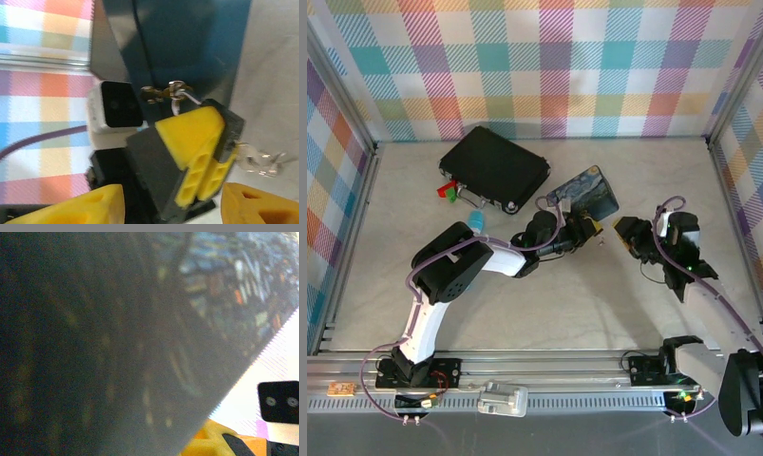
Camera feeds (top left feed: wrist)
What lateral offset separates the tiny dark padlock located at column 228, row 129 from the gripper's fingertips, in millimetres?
right by 35
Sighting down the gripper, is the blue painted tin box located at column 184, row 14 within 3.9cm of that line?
No
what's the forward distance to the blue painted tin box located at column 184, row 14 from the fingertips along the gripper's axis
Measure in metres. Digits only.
0.073
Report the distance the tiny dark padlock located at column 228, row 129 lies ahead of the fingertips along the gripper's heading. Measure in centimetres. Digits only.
6.2
